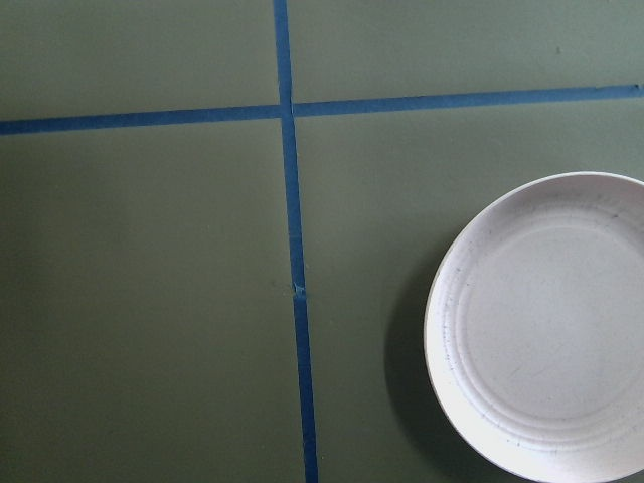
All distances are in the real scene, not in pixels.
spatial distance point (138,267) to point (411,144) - 0.22 m.
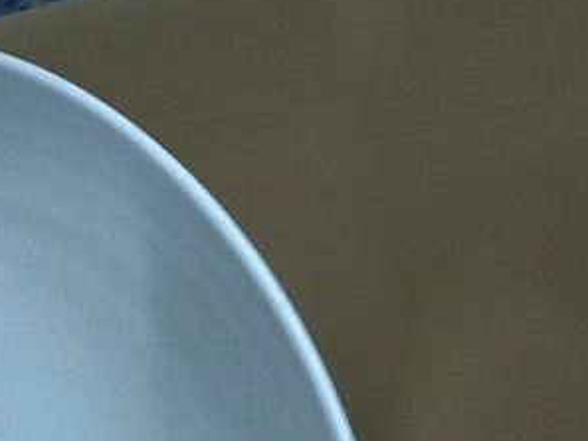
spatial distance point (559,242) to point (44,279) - 0.13 m.
